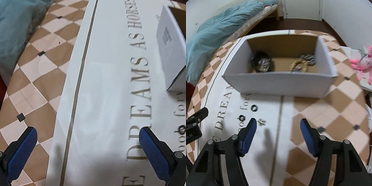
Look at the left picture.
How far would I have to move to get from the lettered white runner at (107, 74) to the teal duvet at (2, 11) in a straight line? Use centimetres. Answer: Best guess: 23.4 centimetres.
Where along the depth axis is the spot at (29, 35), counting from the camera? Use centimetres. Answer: That's 24.4 centimetres.
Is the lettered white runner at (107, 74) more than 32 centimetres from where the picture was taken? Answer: No.
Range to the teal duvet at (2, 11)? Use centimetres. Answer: It's 16.3 centimetres away.
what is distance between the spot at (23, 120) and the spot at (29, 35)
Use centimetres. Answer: It comes to 19.2 centimetres.
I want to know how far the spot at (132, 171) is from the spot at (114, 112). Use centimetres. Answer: Close to 7.7 centimetres.
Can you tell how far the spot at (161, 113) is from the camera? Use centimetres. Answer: Close to 14.9 centimetres.
